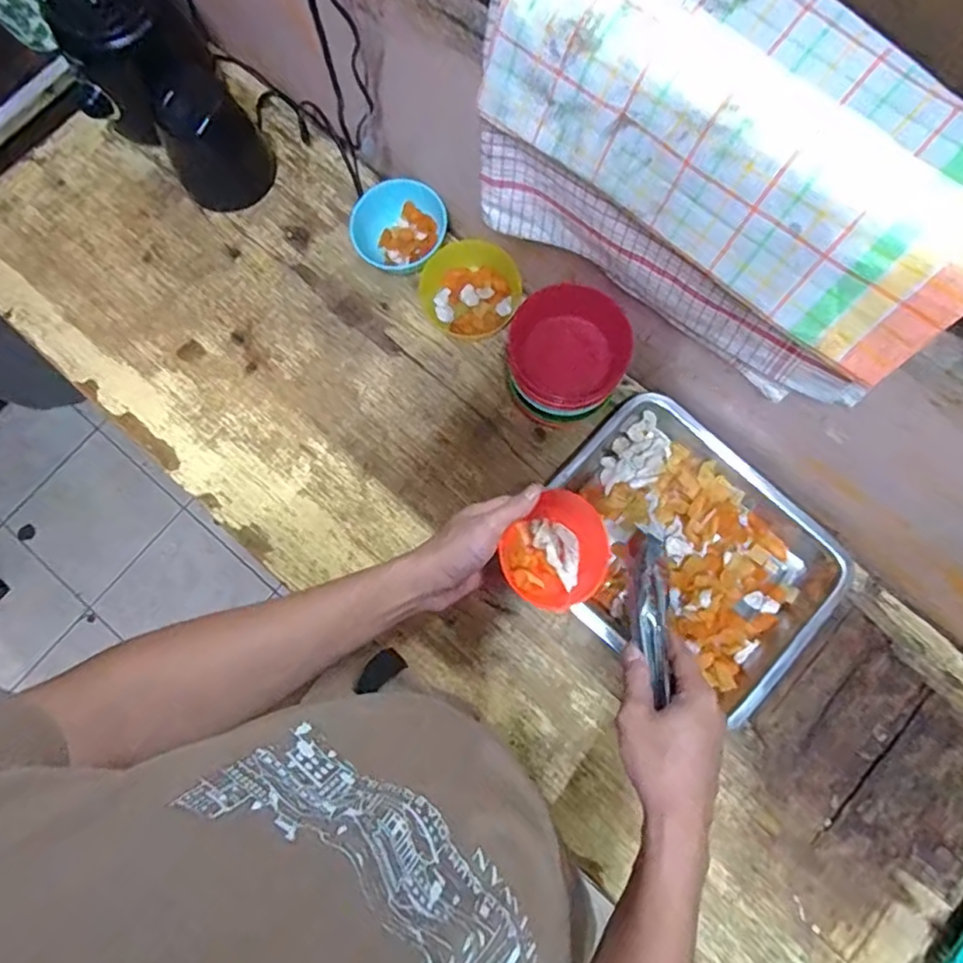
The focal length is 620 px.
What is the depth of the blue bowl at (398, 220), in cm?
76.4
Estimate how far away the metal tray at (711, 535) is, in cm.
68.5
